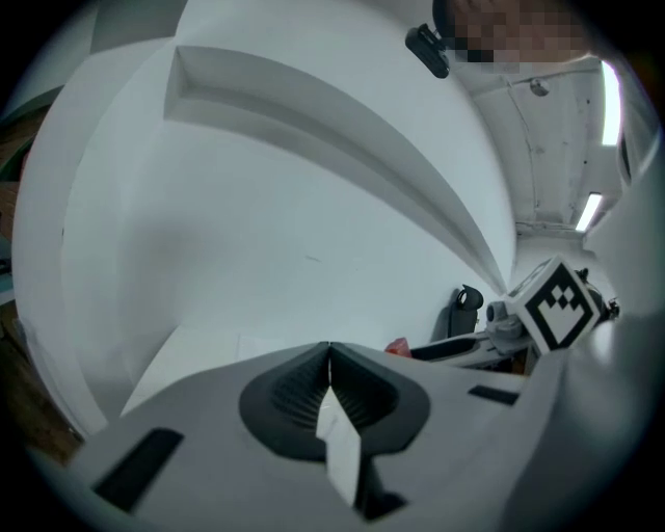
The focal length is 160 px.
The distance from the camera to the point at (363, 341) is 63.0 cm.
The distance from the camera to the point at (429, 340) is 94.3 cm.
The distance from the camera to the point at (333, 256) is 51.6 cm.
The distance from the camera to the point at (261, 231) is 40.7 cm.
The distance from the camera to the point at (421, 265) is 75.2 cm.
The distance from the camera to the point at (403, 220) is 65.2 cm.
